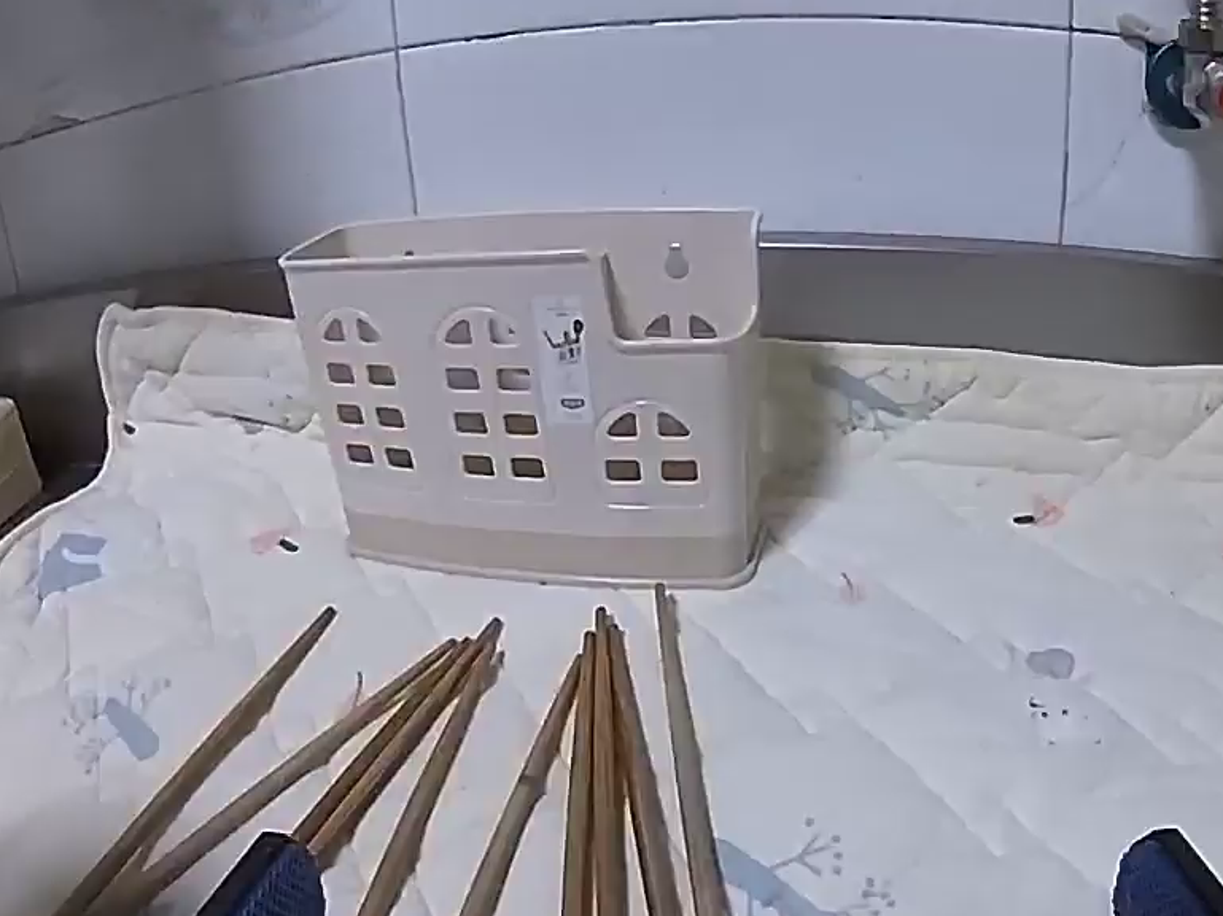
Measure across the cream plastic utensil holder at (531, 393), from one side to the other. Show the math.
True span ≈ 15.6 cm
Opposite edges: (519, 214), (526, 575)
Span in pixels = sqrt((526 - 519)^2 + (575 - 214)^2) = 361 px
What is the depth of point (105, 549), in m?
0.439
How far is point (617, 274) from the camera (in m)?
0.398
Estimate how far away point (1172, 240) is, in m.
0.431
